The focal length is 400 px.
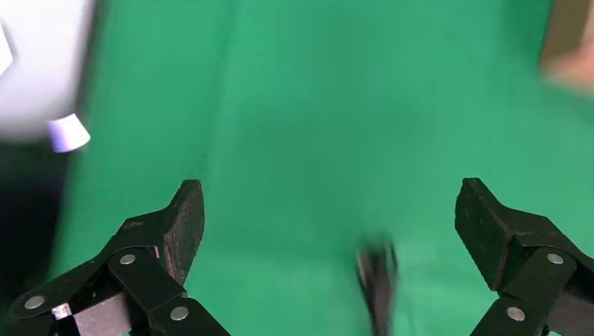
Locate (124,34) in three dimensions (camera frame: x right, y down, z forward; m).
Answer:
(-0.126, -0.098, 0.294)

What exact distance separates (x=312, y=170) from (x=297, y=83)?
0.227 feet

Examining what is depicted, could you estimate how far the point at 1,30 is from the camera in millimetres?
281

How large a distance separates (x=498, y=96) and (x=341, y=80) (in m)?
0.14

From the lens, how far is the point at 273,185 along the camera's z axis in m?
0.31

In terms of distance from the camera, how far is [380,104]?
31.9 centimetres

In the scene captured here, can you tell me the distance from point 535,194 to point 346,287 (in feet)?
0.59

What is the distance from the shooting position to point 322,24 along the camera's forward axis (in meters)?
0.32

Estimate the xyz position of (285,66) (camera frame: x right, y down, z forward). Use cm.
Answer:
(-0.9, -7.9, 31.0)

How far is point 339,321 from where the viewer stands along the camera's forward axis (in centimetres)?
31.5

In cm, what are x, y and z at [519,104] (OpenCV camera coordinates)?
(19.0, -5.4, 33.3)

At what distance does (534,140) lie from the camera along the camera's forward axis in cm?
33.4

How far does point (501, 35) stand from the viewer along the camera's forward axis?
1.096 feet

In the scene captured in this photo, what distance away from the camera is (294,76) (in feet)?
1.02

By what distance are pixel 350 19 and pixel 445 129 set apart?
0.390ft

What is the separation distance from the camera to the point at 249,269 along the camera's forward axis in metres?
0.31

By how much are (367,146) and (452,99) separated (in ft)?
0.27

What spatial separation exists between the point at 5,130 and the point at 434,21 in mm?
335
